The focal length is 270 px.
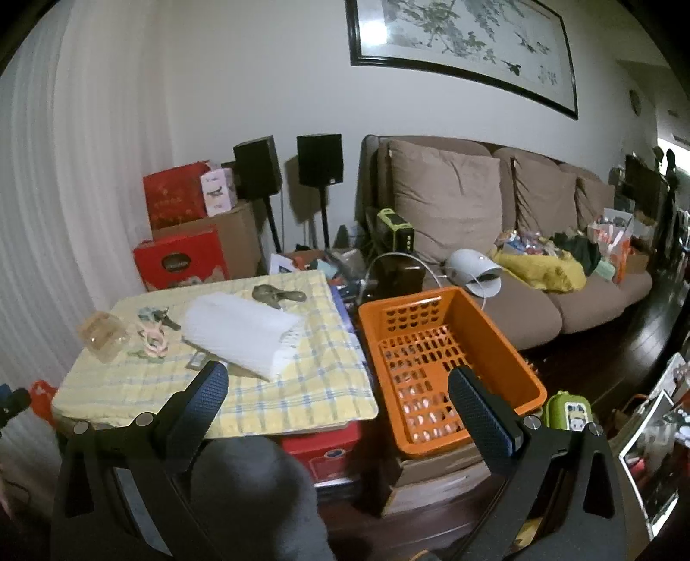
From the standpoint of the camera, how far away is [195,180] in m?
0.773

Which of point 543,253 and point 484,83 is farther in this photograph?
point 484,83

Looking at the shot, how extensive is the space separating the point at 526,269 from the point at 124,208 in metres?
1.417

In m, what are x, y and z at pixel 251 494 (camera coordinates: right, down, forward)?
(-0.090, 0.215, 0.200)

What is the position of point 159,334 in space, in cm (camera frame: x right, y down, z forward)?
(-32.6, 8.9, 39.9)

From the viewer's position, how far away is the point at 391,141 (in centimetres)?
96.9

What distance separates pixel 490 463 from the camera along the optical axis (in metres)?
0.063

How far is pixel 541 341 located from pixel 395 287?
592 millimetres

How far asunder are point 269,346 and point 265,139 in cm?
79.6

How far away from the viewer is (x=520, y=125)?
42.33 inches

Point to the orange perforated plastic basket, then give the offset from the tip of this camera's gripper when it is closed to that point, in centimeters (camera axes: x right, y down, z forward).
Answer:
(436, 367), offset (18.3, 11.6, 32.9)

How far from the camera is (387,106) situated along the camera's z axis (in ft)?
3.393

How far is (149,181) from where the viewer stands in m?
0.716

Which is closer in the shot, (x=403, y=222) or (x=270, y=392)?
(x=270, y=392)

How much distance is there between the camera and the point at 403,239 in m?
0.655

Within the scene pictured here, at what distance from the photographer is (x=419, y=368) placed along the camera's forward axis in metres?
0.466

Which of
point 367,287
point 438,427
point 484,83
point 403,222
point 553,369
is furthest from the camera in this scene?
point 484,83

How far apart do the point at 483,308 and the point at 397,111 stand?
97.4cm
